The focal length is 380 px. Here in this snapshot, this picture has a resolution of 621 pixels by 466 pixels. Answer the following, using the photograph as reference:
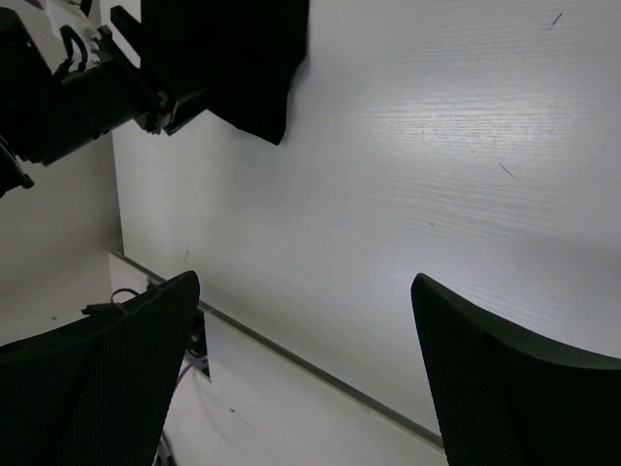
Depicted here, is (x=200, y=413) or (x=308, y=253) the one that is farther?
(x=200, y=413)

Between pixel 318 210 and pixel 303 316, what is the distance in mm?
132

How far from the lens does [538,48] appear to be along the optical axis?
24.7 cm

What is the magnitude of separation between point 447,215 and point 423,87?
0.104m

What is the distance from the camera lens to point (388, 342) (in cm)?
37.0

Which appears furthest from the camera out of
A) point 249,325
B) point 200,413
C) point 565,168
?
point 200,413

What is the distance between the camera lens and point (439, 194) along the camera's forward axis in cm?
31.0

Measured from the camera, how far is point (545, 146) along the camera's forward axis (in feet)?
0.831

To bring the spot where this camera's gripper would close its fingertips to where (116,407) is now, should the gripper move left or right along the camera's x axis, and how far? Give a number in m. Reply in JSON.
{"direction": "left", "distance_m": 0.042}

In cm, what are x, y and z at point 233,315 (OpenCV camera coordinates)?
(-12.5, 12.3, 55.3)

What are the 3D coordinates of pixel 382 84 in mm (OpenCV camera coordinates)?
(55, -125, 327)

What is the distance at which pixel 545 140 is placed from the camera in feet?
0.829

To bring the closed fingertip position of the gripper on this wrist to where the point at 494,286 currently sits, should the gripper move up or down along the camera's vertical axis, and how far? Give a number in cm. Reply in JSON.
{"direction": "down", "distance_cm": 2.5}

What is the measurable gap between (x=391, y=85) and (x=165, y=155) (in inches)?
16.70

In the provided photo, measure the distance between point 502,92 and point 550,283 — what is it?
13.9 cm

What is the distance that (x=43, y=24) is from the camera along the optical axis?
0.683 metres

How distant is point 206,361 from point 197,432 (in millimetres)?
180

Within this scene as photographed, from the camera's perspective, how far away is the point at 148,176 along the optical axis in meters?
0.664

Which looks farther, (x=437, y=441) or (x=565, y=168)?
(x=437, y=441)

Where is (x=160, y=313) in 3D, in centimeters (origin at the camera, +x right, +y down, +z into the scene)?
(-4.7, 2.5, 11.3)

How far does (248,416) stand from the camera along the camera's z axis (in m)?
0.563

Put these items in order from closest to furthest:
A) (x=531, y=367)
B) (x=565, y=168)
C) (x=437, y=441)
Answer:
(x=531, y=367), (x=565, y=168), (x=437, y=441)

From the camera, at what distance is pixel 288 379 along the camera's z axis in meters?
0.477

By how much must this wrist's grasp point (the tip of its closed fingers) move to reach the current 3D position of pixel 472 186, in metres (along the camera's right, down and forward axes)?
(0.123, -0.052, 0.142)

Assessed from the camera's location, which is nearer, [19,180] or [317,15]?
[19,180]

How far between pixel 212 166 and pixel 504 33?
386mm

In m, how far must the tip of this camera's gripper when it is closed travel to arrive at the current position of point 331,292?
0.267
